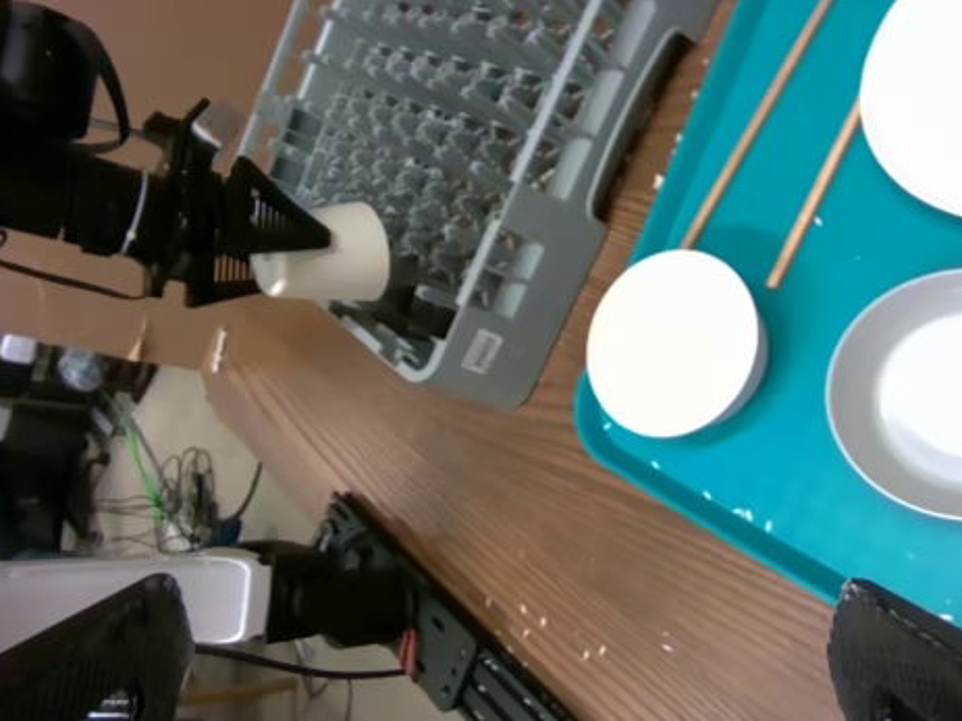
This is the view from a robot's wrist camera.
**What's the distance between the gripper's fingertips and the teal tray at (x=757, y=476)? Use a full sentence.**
The distance separating the teal tray at (x=757, y=476) from the fingertips is 14.3 inches.

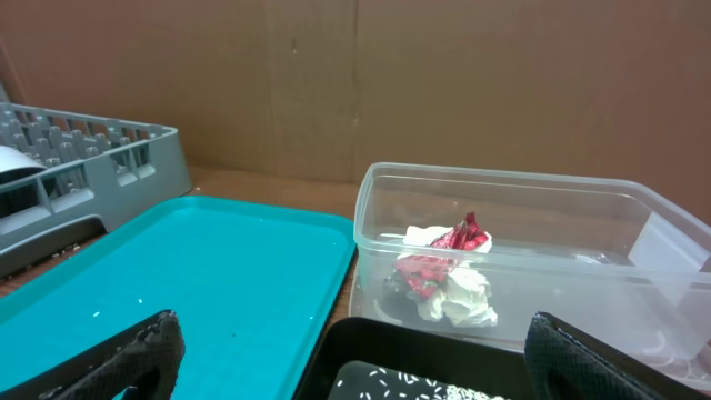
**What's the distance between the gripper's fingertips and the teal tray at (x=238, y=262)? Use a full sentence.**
The distance separating the teal tray at (x=238, y=262) from the fingertips is 13.9 inches.

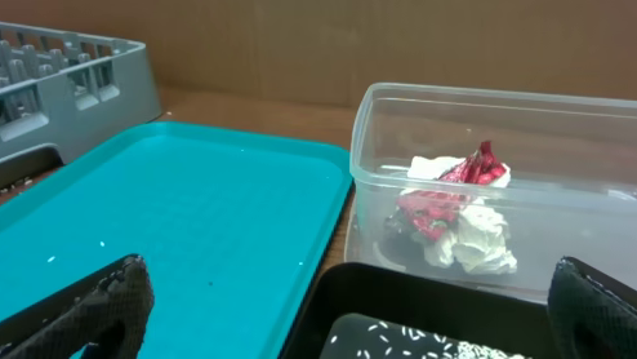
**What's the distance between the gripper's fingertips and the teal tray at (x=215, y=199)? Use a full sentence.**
The distance separating the teal tray at (x=215, y=199) from the fingertips is 13.9 inches.

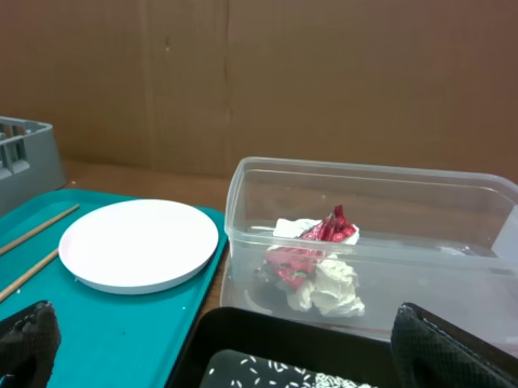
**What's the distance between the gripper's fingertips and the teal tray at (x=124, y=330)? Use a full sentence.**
The distance separating the teal tray at (x=124, y=330) from the fingertips is 10.2 inches.

